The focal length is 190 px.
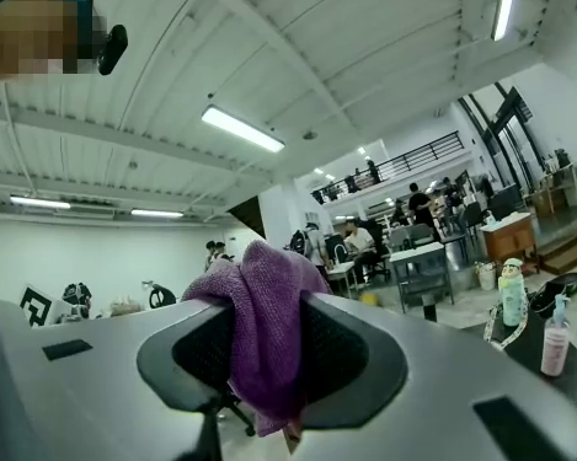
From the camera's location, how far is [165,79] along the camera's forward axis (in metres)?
1.104

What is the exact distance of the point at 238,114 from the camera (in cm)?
186.2

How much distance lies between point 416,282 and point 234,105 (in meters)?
3.286

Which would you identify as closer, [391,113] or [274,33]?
[274,33]

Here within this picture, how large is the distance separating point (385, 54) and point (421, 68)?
680 mm

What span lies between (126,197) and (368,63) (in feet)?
13.916

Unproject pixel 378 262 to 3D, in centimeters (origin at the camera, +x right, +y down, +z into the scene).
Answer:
(160.3, 59.7, 323.4)

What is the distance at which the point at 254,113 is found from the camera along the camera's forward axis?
1.907 m

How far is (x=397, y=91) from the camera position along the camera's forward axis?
1.948 meters

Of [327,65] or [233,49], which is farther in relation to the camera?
[327,65]

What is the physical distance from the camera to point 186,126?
5.812ft

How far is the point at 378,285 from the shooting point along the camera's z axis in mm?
2883

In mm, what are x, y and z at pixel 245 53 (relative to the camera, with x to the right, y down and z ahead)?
(-340, -1482, 1121)

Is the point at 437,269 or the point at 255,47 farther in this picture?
the point at 437,269

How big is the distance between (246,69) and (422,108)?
259.3 cm

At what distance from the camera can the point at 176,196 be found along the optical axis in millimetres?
3529

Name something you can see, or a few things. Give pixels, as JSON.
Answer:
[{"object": "purple cloth", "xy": [261, 331]}]

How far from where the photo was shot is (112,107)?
44.02 inches
